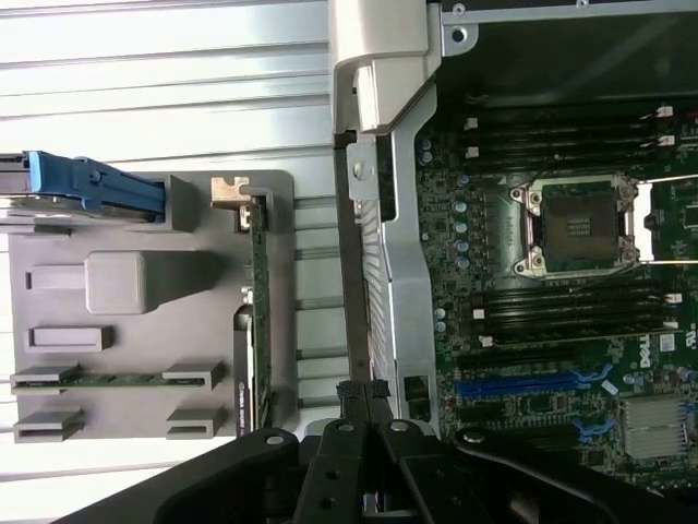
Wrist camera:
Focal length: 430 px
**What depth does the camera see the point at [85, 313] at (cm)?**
Approx. 32.9 centimeters.

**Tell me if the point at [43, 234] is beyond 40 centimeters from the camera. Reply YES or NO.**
NO.

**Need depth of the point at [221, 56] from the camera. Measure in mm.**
Approx. 329 millimeters.

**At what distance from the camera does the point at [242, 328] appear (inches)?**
Approx. 10.2 inches.

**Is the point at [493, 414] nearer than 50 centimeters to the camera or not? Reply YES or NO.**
YES.

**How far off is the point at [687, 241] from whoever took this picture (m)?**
Approx. 0.326 meters.

